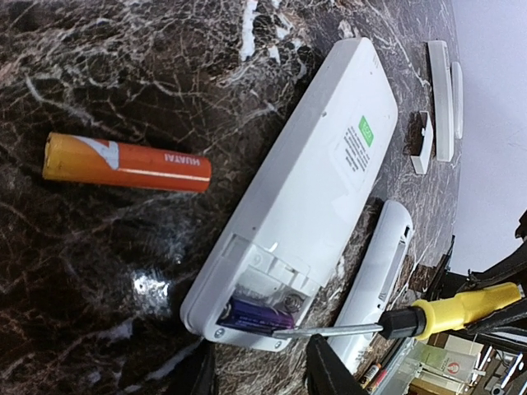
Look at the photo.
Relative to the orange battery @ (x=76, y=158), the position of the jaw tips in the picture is lower.
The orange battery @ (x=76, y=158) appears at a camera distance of 5.1 cm.
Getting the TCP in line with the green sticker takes 4.3 cm right and 6.9 cm up.
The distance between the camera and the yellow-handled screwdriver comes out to 10.0 cm.
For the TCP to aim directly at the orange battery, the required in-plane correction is 4.0 cm left and 7.4 cm up.
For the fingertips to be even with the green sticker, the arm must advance 5.1 cm.
